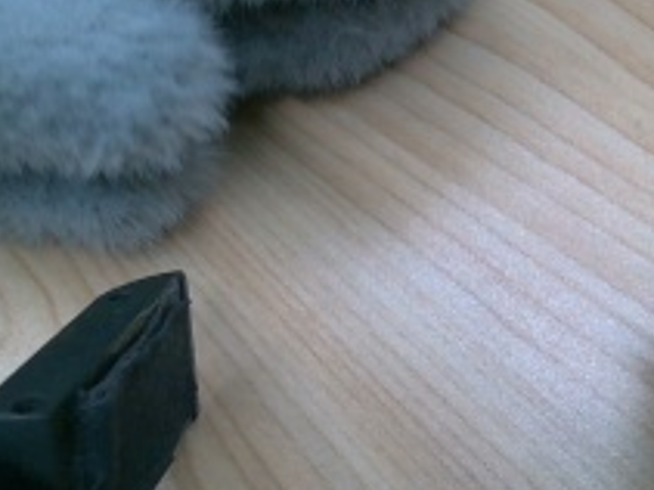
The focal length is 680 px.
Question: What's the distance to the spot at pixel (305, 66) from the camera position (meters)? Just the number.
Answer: 0.125

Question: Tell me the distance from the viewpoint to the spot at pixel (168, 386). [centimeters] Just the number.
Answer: 8.2

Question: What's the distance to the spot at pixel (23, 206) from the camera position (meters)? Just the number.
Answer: 0.116

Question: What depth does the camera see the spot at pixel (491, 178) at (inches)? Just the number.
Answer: 4.7

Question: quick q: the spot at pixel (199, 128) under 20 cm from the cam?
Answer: Yep

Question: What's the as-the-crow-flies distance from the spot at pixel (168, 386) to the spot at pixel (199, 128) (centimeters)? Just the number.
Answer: 4.4

